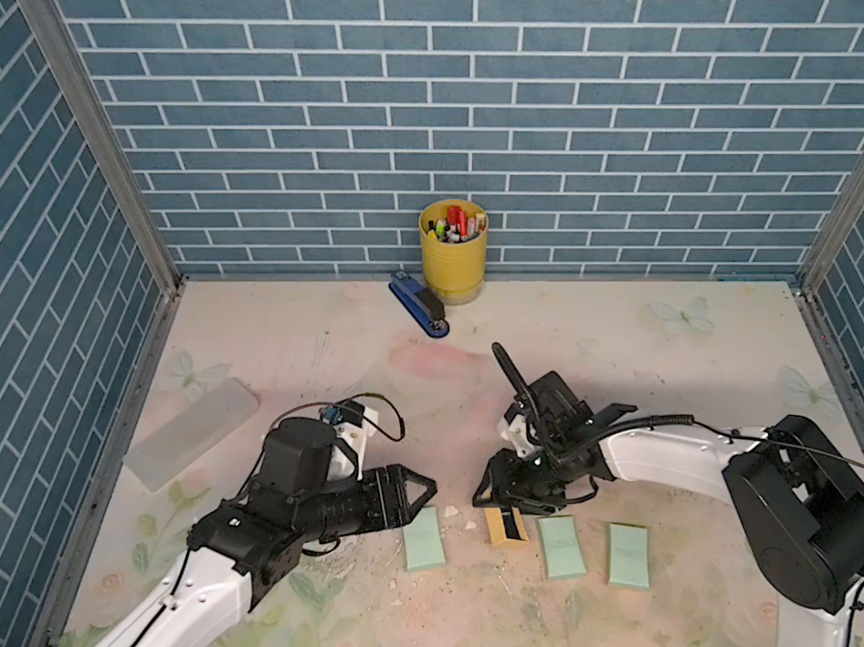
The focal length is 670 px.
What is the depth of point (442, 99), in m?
0.993
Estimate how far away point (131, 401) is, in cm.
112.3
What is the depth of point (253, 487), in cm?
63.5
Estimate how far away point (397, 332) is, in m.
1.161
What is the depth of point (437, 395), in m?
1.078
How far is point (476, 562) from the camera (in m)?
0.905
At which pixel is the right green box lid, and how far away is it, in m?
(628, 545), 0.891 m
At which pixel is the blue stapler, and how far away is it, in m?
(426, 307), 1.134 m
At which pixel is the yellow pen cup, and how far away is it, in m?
(454, 232), 1.146 m
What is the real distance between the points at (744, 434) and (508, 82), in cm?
63.1
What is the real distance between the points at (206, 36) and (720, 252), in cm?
92.0
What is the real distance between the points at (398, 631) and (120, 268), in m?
0.751
